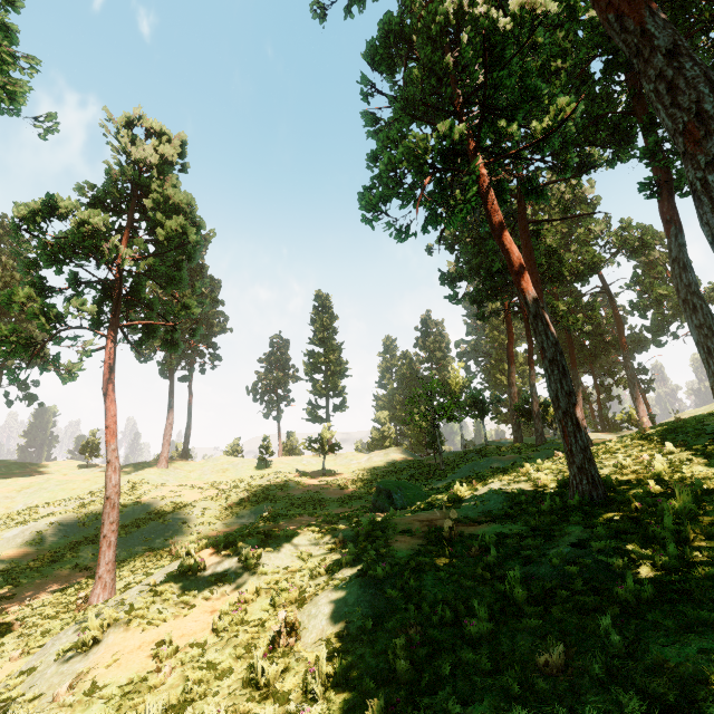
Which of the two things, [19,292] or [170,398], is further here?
[170,398]

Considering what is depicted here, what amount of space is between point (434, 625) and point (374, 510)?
37.5ft

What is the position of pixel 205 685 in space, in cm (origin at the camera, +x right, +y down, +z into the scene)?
(-249, 542, 589)

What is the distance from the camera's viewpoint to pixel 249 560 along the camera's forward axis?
10.0 meters

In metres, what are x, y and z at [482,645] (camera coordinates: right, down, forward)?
(1.75, 4.01, 4.96)

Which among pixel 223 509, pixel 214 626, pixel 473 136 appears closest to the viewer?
pixel 214 626

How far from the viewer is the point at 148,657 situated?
6.91 metres

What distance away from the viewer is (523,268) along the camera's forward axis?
10.8 metres

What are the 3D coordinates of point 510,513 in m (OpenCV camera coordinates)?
(4.18, 4.27, 9.73)

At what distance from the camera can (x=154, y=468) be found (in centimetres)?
3753

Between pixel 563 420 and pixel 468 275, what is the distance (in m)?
28.1

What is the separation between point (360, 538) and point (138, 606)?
18.6 feet

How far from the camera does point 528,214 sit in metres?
31.0

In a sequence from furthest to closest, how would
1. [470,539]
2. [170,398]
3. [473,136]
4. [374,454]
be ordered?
[374,454] > [170,398] > [473,136] > [470,539]

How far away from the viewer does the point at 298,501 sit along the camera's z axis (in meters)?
25.1

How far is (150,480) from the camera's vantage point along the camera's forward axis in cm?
3325

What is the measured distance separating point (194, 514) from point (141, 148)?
21823mm

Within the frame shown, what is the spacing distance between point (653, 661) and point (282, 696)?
4782 millimetres

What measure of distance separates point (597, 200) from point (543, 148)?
39.9 m

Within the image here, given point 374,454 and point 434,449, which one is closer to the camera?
point 434,449

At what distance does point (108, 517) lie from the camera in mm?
14297

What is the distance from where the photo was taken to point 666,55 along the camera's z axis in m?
7.57

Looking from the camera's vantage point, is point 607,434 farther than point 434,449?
Yes
